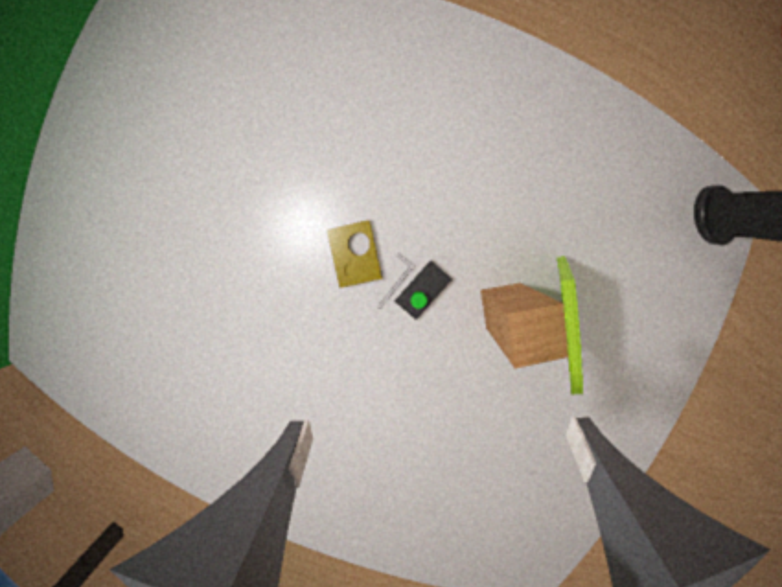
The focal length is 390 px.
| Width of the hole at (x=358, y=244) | 2.7 cm |
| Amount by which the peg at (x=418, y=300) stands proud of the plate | 1.5 cm |
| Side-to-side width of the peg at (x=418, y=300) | 1.8 cm |
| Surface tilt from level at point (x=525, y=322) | 1° |
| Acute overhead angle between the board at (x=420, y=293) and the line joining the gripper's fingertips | 49° |
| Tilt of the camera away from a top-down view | 9° |
